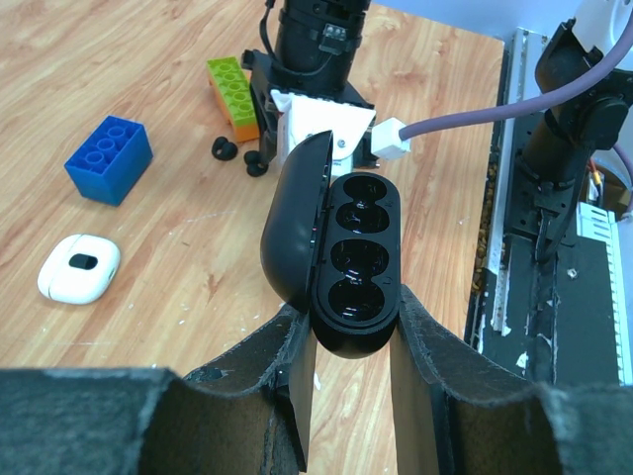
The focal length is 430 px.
* **the white charging case near (82, 262) width (real):** 4.5 cm
* **the white charging case near (82, 262) distance to camera:** 30.5 cm
